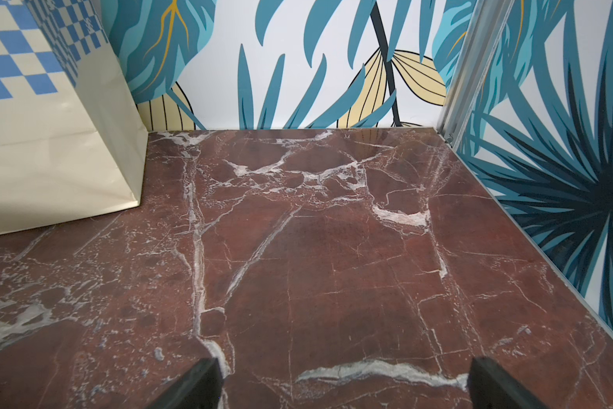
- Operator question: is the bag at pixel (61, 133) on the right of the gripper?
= No.
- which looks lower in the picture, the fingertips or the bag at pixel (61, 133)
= The fingertips.
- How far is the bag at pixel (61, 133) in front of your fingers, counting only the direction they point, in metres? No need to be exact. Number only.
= 0.14
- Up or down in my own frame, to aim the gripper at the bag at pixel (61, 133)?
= up
